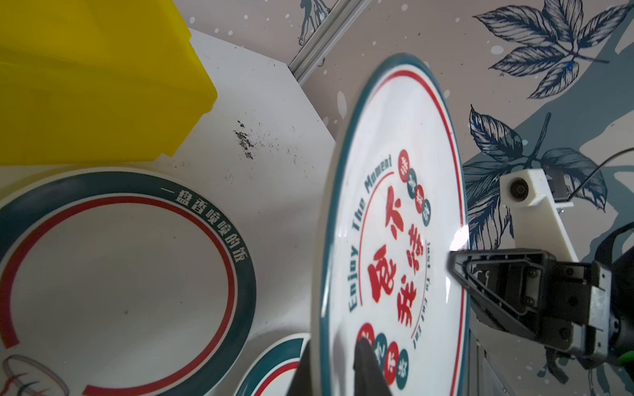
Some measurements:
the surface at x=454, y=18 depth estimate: 50.8 cm
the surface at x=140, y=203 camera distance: 24.2 cm
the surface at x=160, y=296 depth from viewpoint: 21.9 cm
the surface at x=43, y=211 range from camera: 19.3 cm
